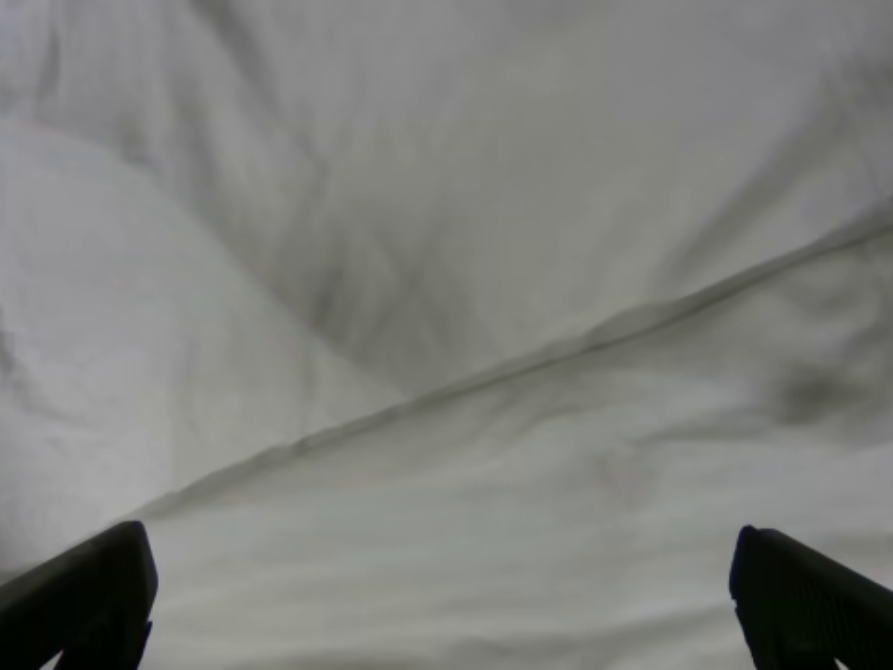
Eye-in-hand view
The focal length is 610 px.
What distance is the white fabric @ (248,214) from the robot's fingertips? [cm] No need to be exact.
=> 15
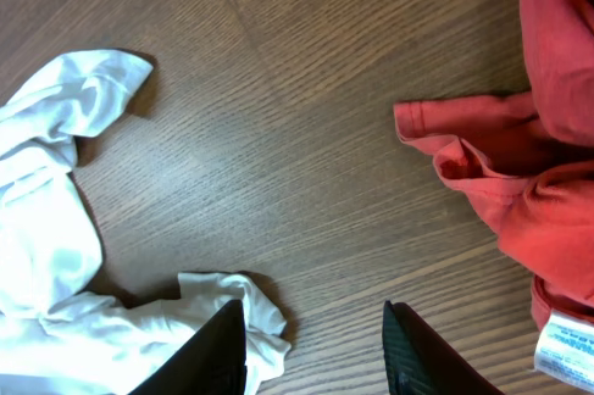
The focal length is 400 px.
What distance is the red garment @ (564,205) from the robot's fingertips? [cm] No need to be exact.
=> 12
